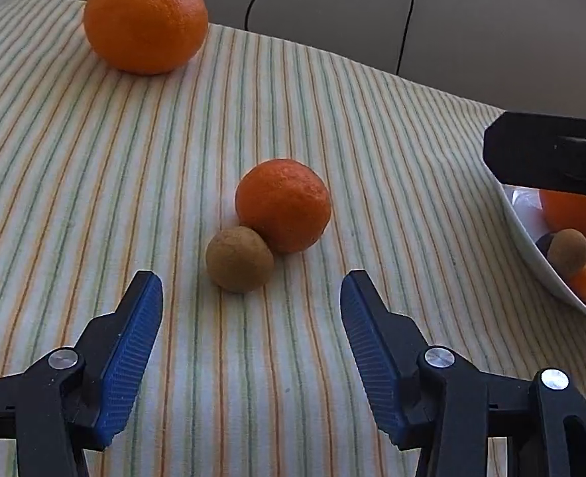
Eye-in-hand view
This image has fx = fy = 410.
The z-distance from the camera to the point at 29,399 is 2.4 inches.
The vector from the point at 29,399 to the point at 268,20 has a length of 18.5 inches.
The range from the camera to the point at 105,387 is 2.8 inches.
A straight line from the point at 105,387 to the point at 402,93 would be 11.2 inches long.
Measured from the camera, the point at 535,452 is 2.3 inches away.
In this image, the depth of the point at 402,93 is roughly 11.4 inches.
